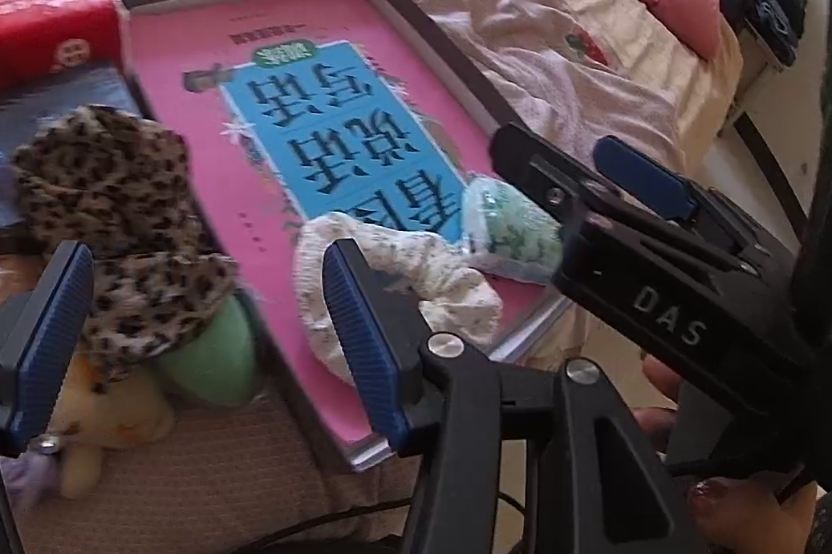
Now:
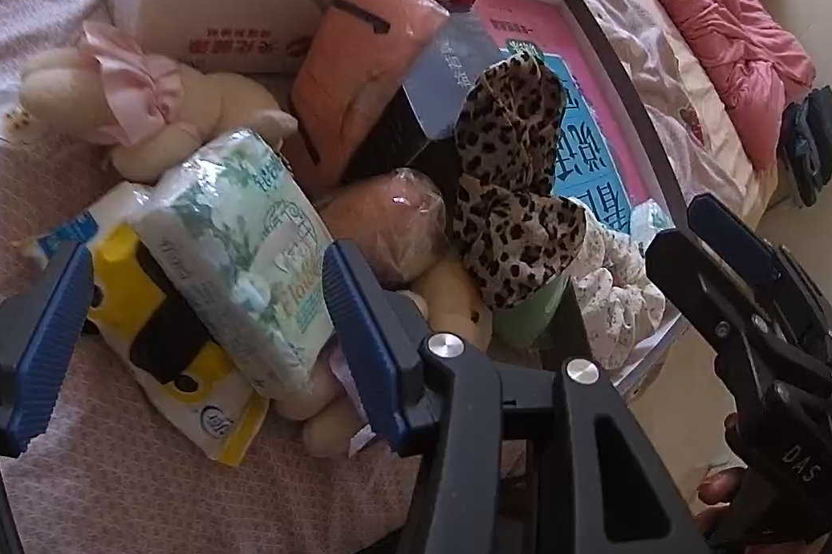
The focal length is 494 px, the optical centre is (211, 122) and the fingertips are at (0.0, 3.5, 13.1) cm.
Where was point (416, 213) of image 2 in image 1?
[3, 296]
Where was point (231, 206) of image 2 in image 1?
out of view
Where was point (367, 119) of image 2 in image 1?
out of view
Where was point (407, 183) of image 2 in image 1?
out of view
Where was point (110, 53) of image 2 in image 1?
out of view
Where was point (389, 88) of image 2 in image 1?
out of view
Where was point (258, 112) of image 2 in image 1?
out of view
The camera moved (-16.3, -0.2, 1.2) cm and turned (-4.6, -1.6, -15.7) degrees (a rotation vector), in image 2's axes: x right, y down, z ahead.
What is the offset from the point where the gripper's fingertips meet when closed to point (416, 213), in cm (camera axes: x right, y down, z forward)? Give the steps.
Same point in image 1: (3, 296)
Lens distortion: too large to triangulate
Depth by eye ≈ 15.3 cm
Right of the camera ≈ 6.8 cm
Down from the camera ≈ 3.1 cm
Offset = (right, down, depth) - fingertips = (6.8, 3.1, 15.3) - (0.0, 3.5, 13.1) = (6.8, -0.4, 2.2) cm
Between the fingers? no
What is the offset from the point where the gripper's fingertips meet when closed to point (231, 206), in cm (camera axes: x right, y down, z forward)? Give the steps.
Same point in image 1: out of view, so can't triangulate
Depth by eye ≈ 13.6 cm
Right of the camera = (x - centre x) × depth / focal length = (231 - 211) × 13.6 / 494 = 0.6 cm
Down from the camera = (y - centre y) × depth / focal length = (206 - 122) × 13.6 / 494 = 2.3 cm
Offset = (right, down, depth) - fingertips = (0.6, 2.3, 13.6) - (0.0, 3.5, 13.1) = (0.6, -1.2, 0.5) cm
Between the fingers? maybe
